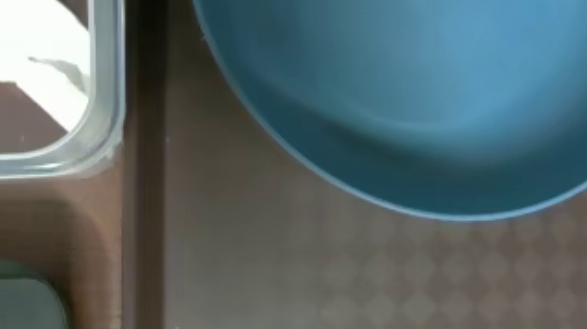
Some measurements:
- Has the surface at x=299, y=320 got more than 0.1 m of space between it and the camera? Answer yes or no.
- yes
